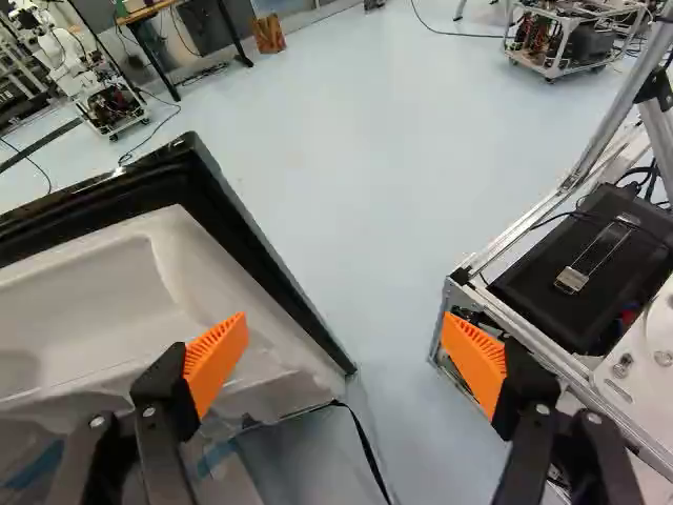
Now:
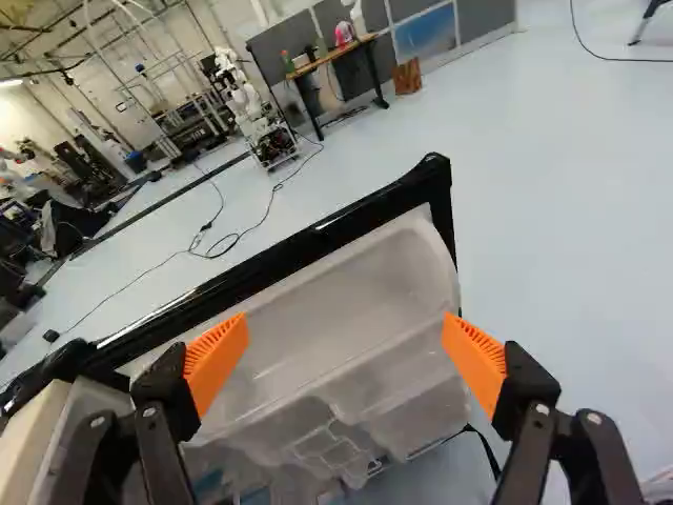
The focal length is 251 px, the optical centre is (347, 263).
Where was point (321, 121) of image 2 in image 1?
[175, 78]
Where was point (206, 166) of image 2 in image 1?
[21, 141]
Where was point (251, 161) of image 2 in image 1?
[86, 128]
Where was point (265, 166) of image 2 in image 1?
[105, 133]
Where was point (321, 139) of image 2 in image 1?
[177, 99]
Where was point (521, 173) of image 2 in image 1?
[369, 132]
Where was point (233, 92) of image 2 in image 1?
[40, 38]
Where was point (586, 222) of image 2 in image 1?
[413, 170]
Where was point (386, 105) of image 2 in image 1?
[250, 64]
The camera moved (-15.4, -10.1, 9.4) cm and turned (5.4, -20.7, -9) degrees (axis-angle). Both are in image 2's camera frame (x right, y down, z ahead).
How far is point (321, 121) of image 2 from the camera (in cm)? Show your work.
In image 1: (175, 78)
Lens distortion: small
Corrected for the turn = (175, 78) rotated by (-5.4, 20.7, 9) degrees = (313, 120)
Disparity in x = 313 - 321 = -8 px, too small to triangulate
Depth by eye ~ 338.8 cm
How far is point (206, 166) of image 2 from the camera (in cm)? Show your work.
In image 1: (21, 141)
Lens distortion: too large to triangulate
Depth by eye ~ 422.7 cm
